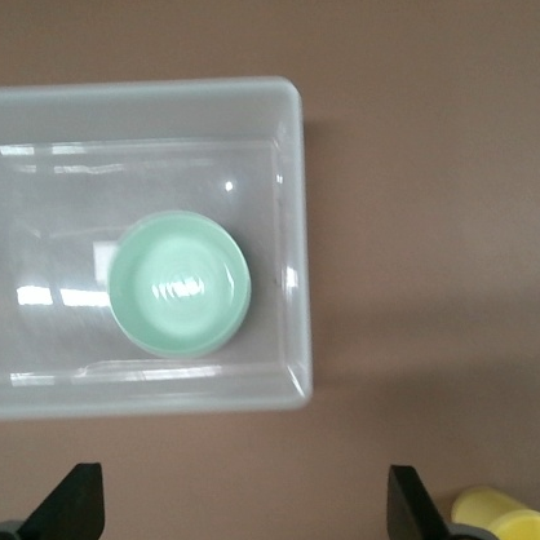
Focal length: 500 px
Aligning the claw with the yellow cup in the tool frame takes 21.5cm right and 14.2cm down.
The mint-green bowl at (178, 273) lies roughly 32.3cm from the fingertips.
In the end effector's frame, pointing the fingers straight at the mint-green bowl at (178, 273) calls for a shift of 8.0cm left and 6.8cm up.
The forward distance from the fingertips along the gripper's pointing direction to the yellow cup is 22.2cm.
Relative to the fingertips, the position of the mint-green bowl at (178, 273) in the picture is higher.
